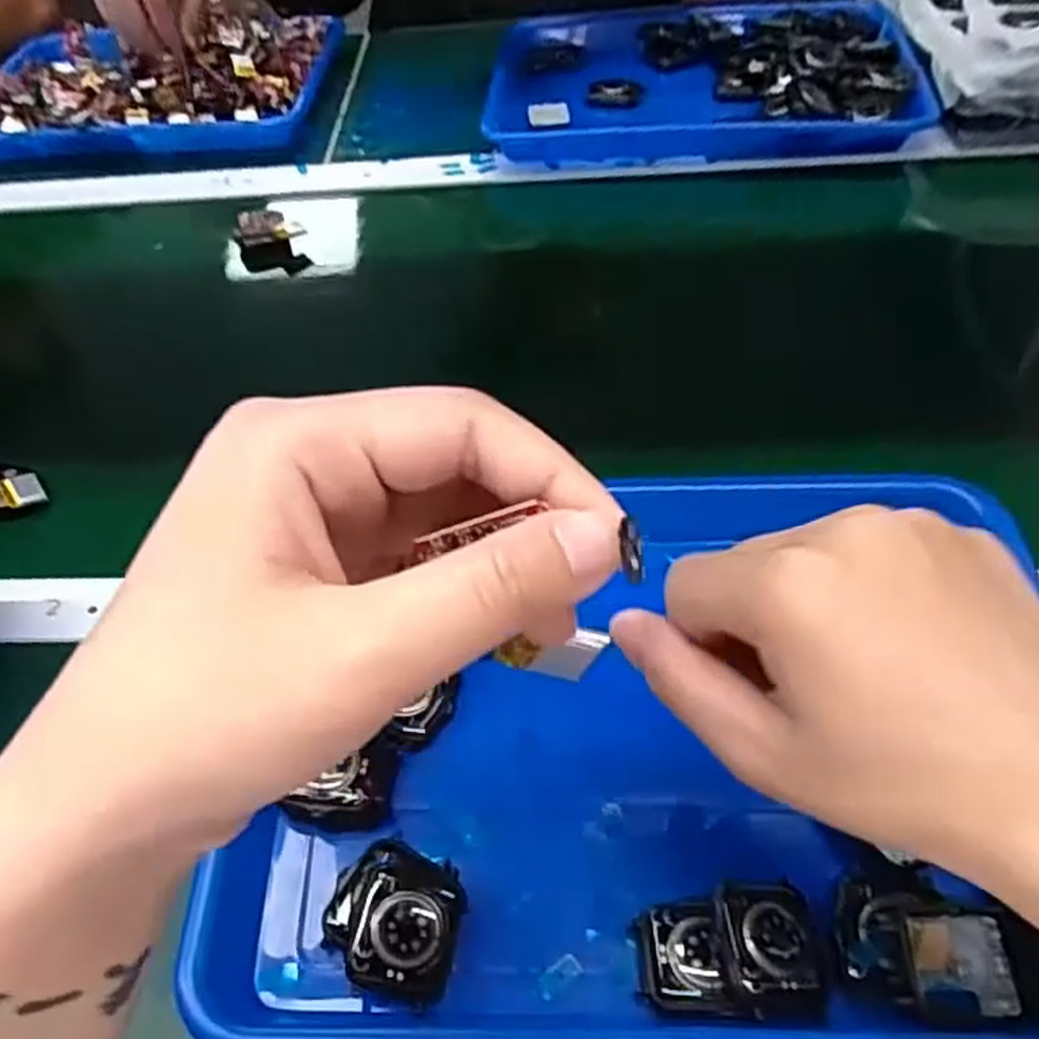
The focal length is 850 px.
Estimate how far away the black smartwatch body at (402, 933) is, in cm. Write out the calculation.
Opposite edges: (431, 859), (361, 992)
Physical size ~ 5.3 cm
Size in the image = sqrt((431 - 361)**2 + (992 - 859)**2) = 150 px
Depth = focal length * physical size / size in the image = 850 * 5.3 / 150 = 30.0 cm
